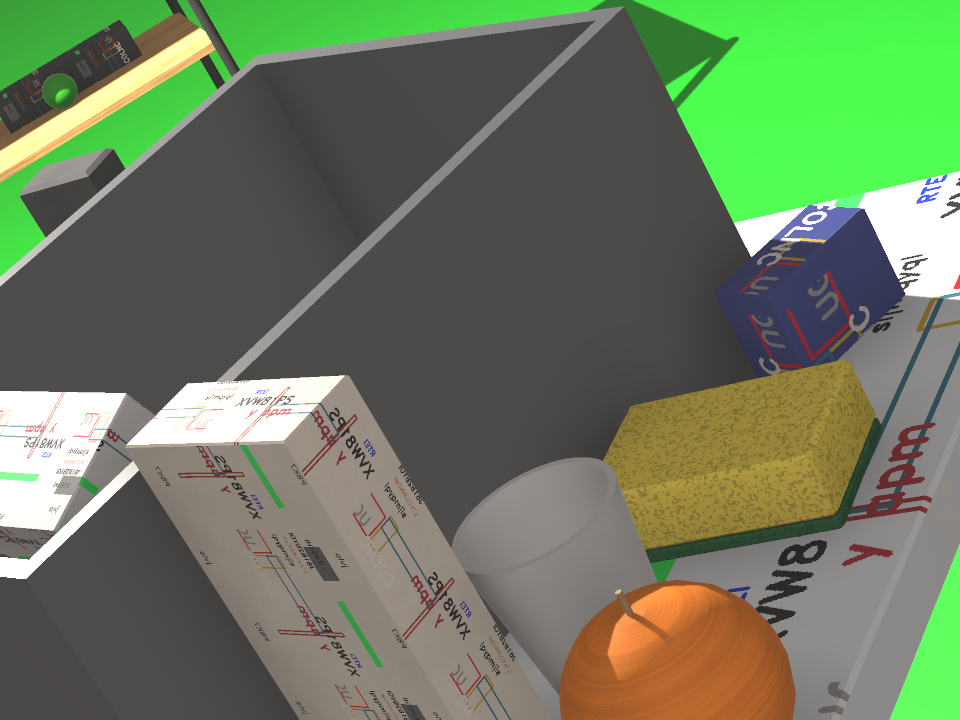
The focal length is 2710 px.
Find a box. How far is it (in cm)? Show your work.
Position in the image: (810, 291)
Opposite edges: (745, 353), (875, 234)
Size in the image = √((875 − 745)² + (353 − 234)²) = 176 px
Physical size ≈ 7.7 cm
Depth = focal length × physical size ÷ size in the image = 2710 × 7.7 ÷ 176 = 118.6 cm
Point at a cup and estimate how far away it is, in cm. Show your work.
Position in the image: (565, 573)
Opposite edges: (497, 616), (629, 512)
Size in the image = √((629 − 497)² + (616 − 512)²) = 168 px
Physical size ≈ 6.2 cm
Depth = focal length × physical size ÷ size in the image = 2710 × 6.2 ÷ 168 = 100.0 cm
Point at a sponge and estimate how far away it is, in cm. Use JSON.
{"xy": [745, 461], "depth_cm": 107.3}
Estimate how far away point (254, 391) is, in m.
0.976
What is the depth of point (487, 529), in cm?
103.3
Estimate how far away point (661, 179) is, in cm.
118.4
